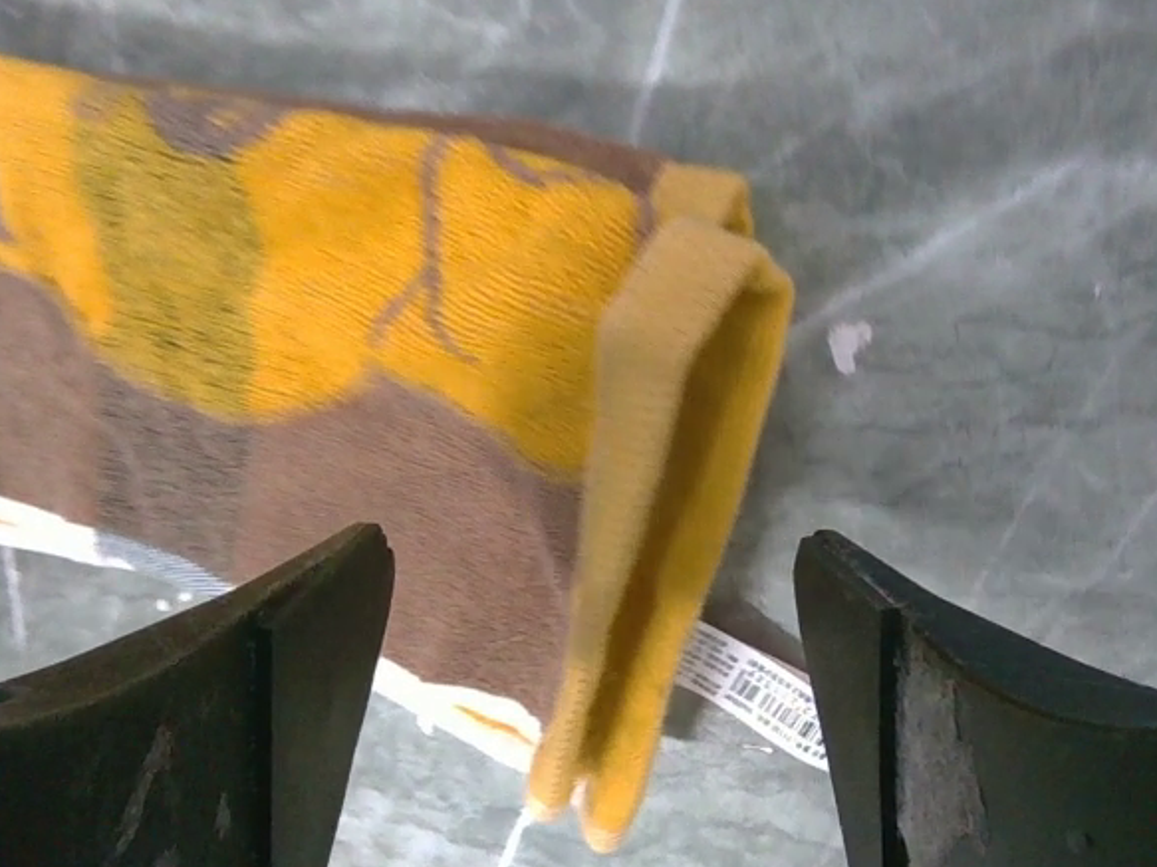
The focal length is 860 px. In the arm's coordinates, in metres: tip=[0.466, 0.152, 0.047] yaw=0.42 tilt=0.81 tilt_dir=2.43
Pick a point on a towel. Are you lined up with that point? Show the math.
Towel: pixel (302, 316)
Spot straight below the gripper: (591, 548)
Error right in the picture ~ -0.075 m
Error up in the picture ~ 0.039 m
Picture right, in the arm's axes = (cos(yaw), sin(yaw)) = (cos(0.42), sin(0.42)) = (0.913, 0.408)
Picture up, in the arm's axes = (-sin(yaw), cos(yaw)) = (-0.408, 0.913)
Move = error right * picture right + error up * picture up = -0.075 * (0.913, 0.408) + 0.039 * (-0.408, 0.913) = (-0.084, 0.005) m
New position = tip + move = (0.466, 0.152) + (-0.084, 0.005) = (0.382, 0.157) m
Distance to move = sqrt((-0.084)**2 + 0.005**2) = 0.084 m
Lined up (within 0.02 m)? 0.084 >= 0.02, so no
